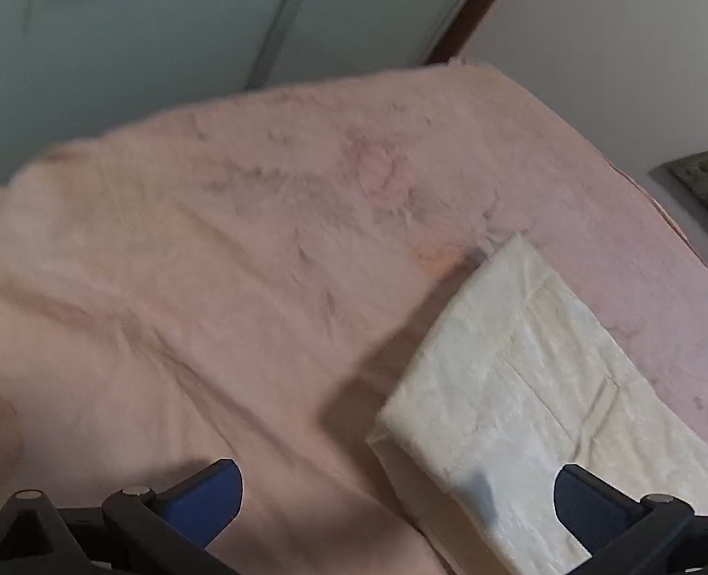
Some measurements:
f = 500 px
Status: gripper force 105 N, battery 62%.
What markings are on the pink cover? It has a faded pinkish flower-like print with greyish smudges around it.
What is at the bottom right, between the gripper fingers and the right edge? A folded cream cloth
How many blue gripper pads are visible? Two
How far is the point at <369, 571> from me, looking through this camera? roughly 18.0 cm
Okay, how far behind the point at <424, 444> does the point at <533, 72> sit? roughly 120.1 cm
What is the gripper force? The gripper force is 105 N.
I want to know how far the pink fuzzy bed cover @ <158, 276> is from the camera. roughly 22.8 cm
